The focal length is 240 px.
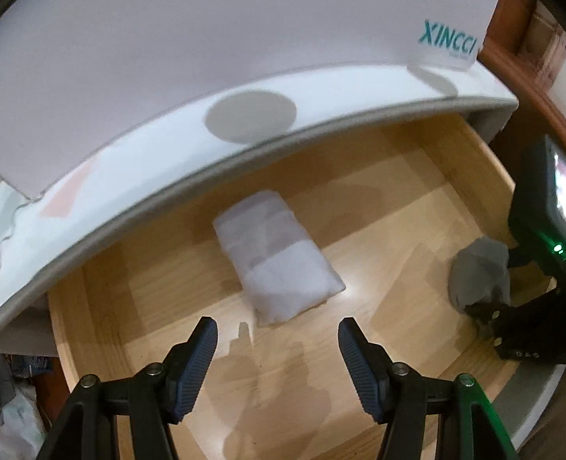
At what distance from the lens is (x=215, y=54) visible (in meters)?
0.068

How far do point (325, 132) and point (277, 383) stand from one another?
16.9cm

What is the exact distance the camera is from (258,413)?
5.72 inches

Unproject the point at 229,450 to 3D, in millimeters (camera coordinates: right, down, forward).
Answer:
(-42, 173, 129)

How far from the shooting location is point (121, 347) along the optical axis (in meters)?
0.158

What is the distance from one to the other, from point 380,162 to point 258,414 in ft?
0.878

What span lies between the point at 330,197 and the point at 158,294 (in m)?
0.177

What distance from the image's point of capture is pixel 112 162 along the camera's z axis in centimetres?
7.0

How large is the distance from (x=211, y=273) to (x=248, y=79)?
15.2cm

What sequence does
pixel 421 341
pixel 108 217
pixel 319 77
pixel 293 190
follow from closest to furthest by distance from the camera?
pixel 108 217
pixel 319 77
pixel 421 341
pixel 293 190

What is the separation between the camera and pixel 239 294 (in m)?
0.185

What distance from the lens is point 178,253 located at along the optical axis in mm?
198

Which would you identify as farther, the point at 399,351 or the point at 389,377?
the point at 399,351

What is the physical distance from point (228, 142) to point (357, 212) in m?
0.170

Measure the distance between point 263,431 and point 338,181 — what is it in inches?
9.13

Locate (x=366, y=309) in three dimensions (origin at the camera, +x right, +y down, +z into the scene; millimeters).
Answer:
(69, 63, 181)

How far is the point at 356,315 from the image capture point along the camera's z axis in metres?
0.179

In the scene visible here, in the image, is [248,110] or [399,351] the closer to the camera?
[248,110]

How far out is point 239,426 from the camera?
13.9 centimetres

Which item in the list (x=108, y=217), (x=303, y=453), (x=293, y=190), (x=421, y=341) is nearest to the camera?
(x=108, y=217)

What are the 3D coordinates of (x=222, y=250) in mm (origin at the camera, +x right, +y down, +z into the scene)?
(-51, 17, 199)

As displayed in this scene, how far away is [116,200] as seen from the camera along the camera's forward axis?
63 millimetres
